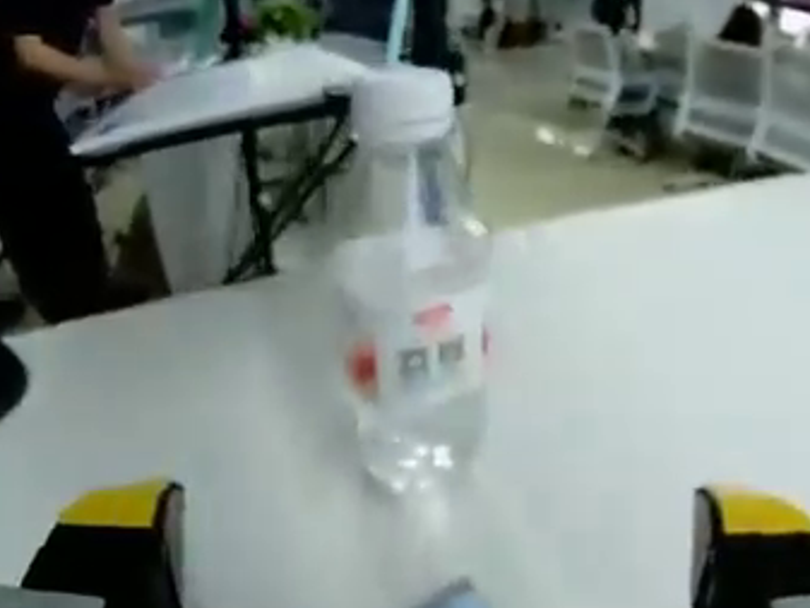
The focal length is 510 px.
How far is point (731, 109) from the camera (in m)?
2.030
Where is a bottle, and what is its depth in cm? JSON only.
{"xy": [409, 260], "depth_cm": 16.0}
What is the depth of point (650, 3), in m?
3.880
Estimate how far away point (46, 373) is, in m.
0.287
